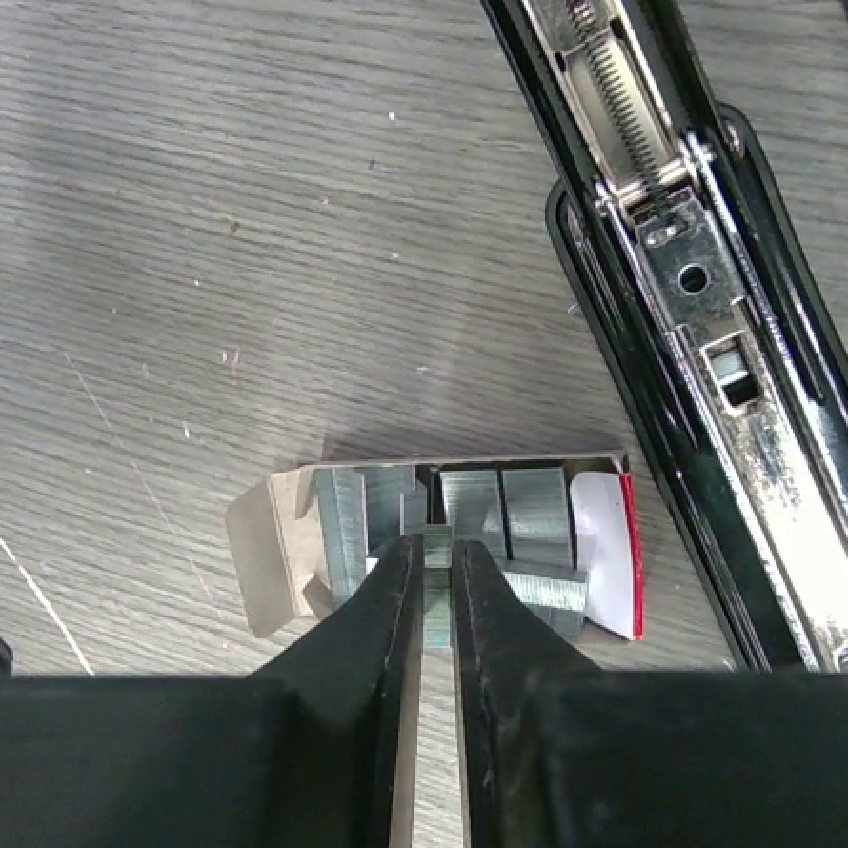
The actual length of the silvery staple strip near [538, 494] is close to 2.0 centimetres.
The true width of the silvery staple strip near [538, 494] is 1.2 centimetres.
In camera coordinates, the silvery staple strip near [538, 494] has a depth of 15.2 centimetres.
